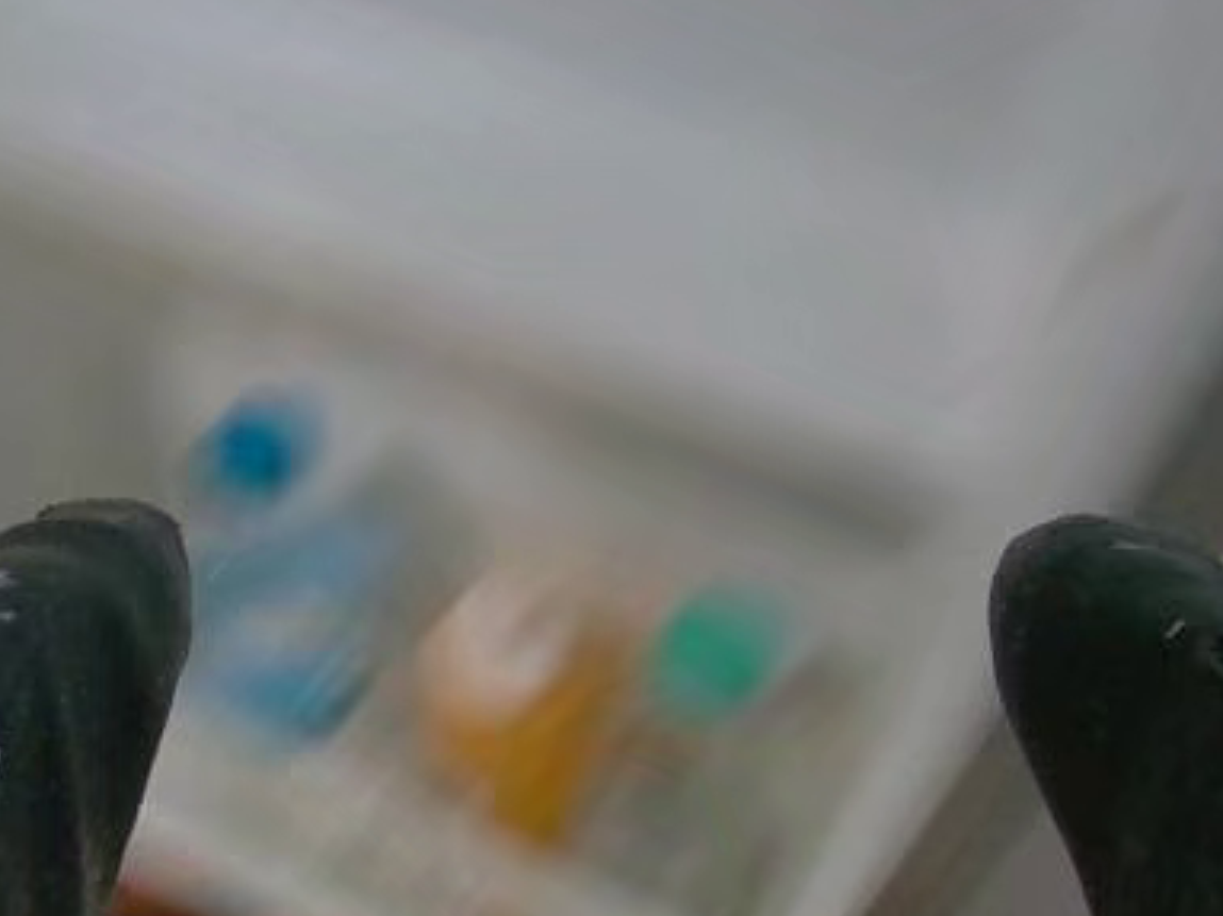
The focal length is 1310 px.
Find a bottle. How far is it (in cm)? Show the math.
Location: (518, 671)
Edges: (419, 652), (605, 745)
Size in the image = sqrt((605 - 419)**2 + (745 - 652)**2) = 208 px
True size ~ 6.4 cm
Depth = focal length * true size / size in the image = 1310 * 6.4 / 208 = 40.3 cm
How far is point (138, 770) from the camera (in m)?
0.091
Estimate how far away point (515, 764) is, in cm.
40.6
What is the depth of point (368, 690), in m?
0.430
